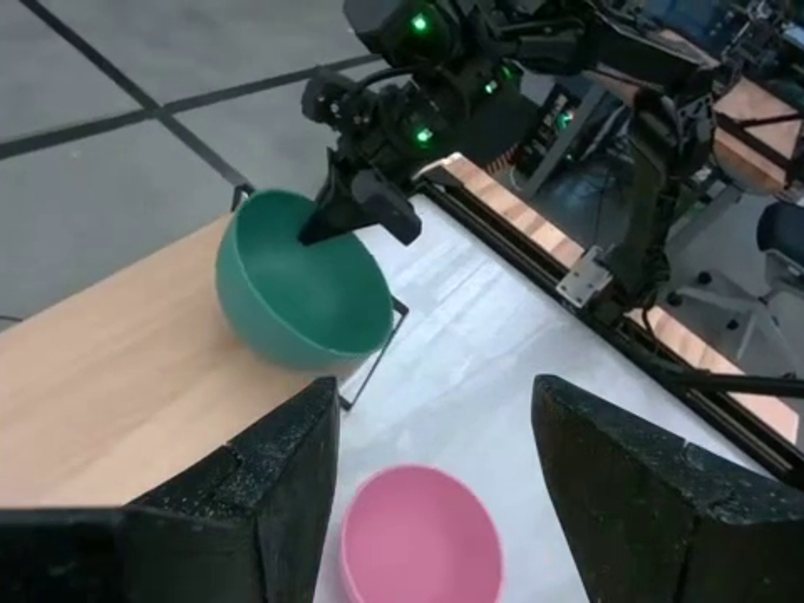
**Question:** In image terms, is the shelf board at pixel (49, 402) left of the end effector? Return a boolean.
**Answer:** True

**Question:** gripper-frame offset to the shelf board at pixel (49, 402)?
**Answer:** 0.227 meters left, 0.120 meters down, 0.205 meters forward

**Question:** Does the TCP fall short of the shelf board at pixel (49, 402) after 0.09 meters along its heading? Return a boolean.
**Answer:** True

